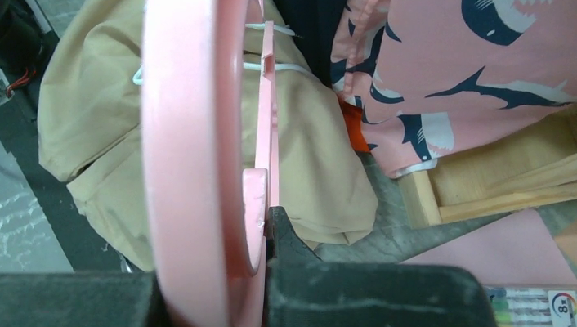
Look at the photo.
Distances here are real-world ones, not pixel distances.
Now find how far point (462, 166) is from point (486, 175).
Measured in 3D, the distance from point (486, 175) to point (462, 166) is 29 mm.
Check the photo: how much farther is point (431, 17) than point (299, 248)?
The difference in camera distance, point (431, 17) minus point (299, 248), is 107 mm.
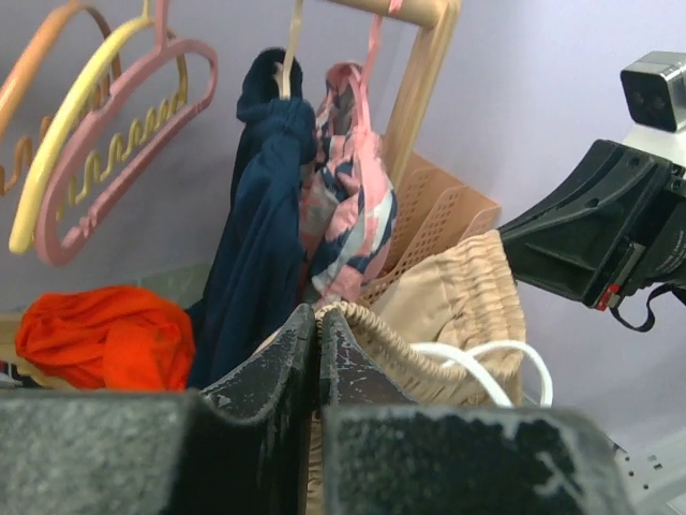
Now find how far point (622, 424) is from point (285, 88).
Measured in 3D, the distance from point (285, 88) to point (622, 424) is 799 mm.
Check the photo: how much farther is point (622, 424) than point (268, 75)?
The difference in camera distance, point (622, 424) minus point (268, 75), is 334 mm.
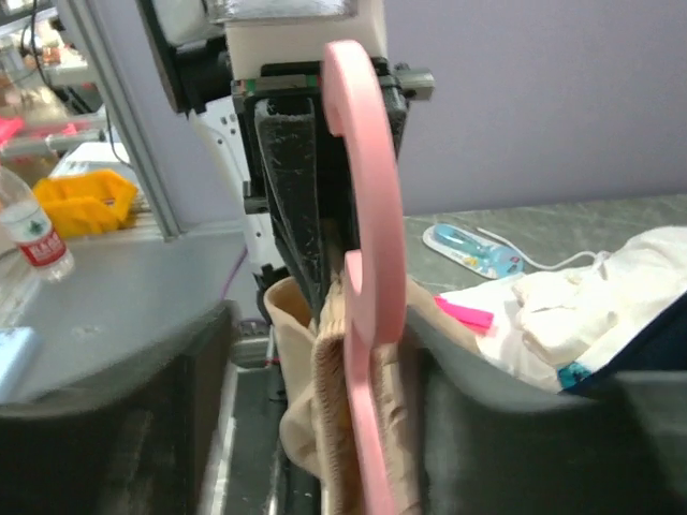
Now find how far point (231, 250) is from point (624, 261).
Measured in 3D, the distance from point (624, 261) to point (231, 250) is 582 mm.
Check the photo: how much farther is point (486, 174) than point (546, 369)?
The difference in camera distance, point (486, 174) minus point (546, 369), is 291 mm.
